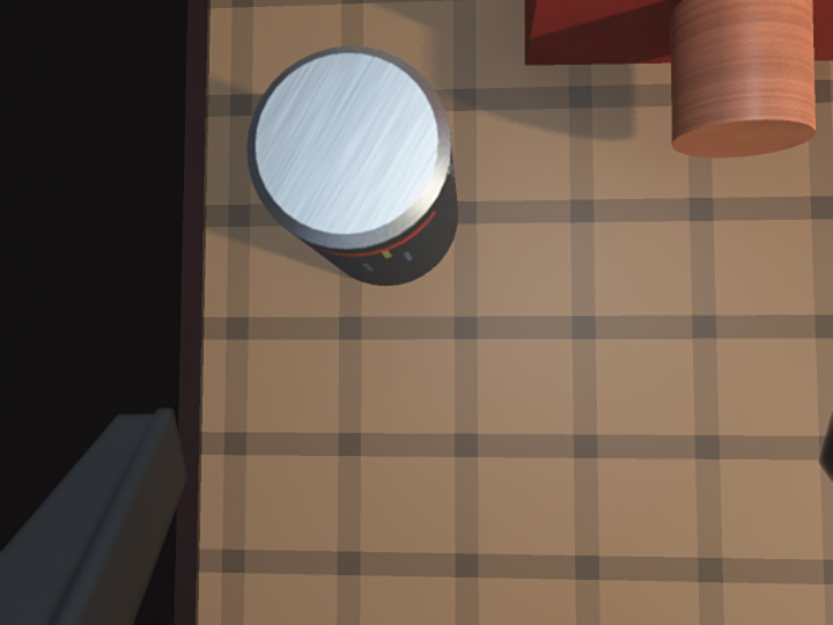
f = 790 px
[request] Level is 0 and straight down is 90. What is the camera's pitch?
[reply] approximately 84 deg
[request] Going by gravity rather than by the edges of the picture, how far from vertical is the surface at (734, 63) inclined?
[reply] approximately 67 deg
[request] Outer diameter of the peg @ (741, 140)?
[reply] approximately 5.2cm
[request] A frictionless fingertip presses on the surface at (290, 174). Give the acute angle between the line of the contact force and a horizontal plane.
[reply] approximately 90 deg
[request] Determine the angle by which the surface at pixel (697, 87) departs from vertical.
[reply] approximately 36 deg
